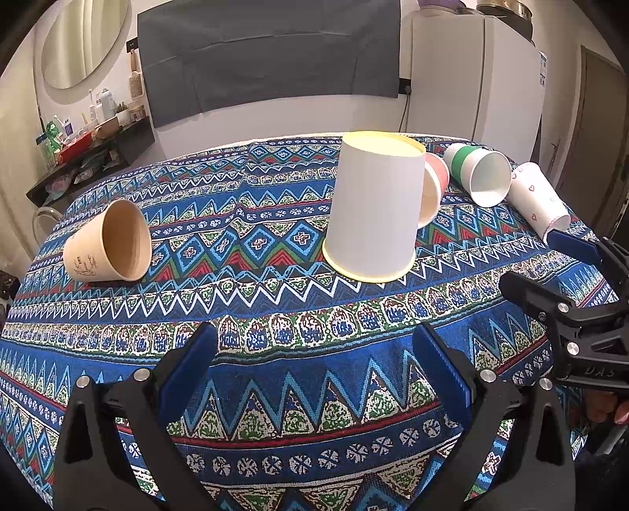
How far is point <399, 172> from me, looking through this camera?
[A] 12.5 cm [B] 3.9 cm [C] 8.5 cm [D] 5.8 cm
A

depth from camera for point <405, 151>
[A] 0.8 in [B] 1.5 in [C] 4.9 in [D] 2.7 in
C

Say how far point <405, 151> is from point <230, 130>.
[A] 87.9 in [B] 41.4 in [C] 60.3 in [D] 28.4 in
B

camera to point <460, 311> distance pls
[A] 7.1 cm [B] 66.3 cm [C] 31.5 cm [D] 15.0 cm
D

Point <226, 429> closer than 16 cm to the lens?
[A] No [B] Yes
B

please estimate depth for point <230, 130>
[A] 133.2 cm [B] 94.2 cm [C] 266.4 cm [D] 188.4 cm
B

